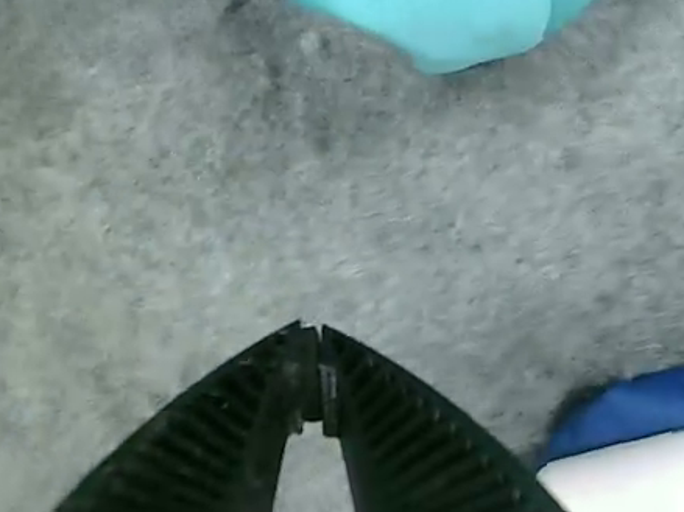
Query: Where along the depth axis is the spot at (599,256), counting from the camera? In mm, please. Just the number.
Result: 210
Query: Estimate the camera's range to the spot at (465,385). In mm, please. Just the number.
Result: 227
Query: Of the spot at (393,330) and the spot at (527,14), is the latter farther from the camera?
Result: nope
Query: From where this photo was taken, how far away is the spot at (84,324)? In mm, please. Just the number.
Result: 216
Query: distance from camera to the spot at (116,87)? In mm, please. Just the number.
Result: 187
